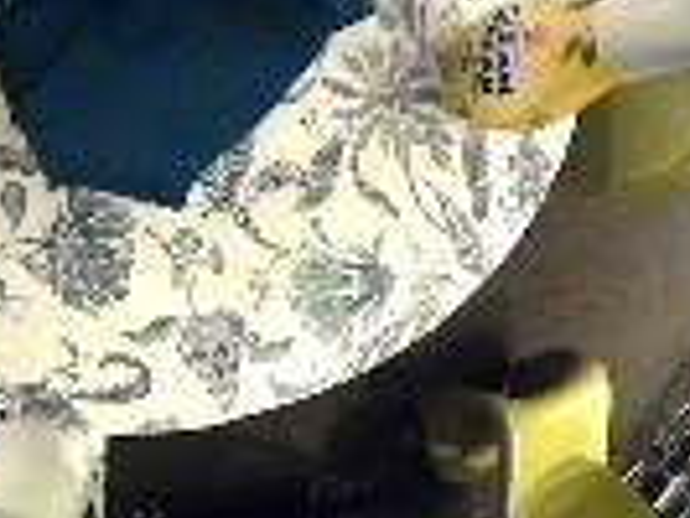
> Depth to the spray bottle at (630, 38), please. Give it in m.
The estimated depth of the spray bottle at (630, 38) from the camera is 0.164 m.
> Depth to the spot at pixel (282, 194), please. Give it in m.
The estimated depth of the spot at pixel (282, 194) from the camera is 0.275 m.
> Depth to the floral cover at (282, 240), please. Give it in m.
The estimated depth of the floral cover at (282, 240) from the camera is 0.282 m.
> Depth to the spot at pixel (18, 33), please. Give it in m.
The estimated depth of the spot at pixel (18, 33) from the camera is 0.144 m.
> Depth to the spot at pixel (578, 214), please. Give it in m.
The estimated depth of the spot at pixel (578, 214) from the camera is 1.563 m.
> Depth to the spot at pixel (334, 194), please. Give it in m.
The estimated depth of the spot at pixel (334, 194) from the camera is 0.291 m.
